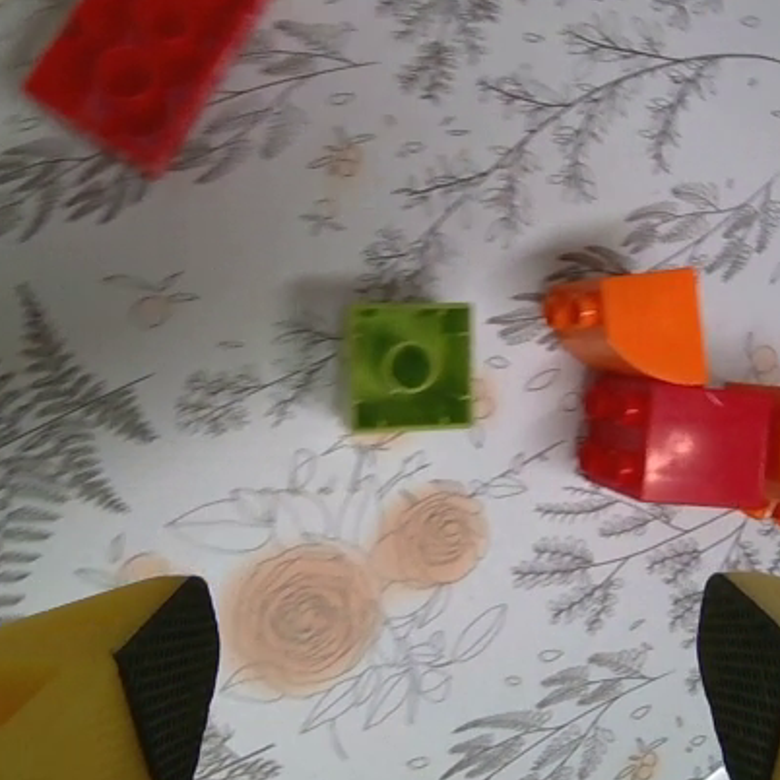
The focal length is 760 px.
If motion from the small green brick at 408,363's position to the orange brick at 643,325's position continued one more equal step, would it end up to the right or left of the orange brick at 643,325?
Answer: right
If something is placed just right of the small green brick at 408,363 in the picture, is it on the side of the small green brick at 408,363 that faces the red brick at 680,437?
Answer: yes
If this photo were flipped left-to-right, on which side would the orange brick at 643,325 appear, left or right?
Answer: left
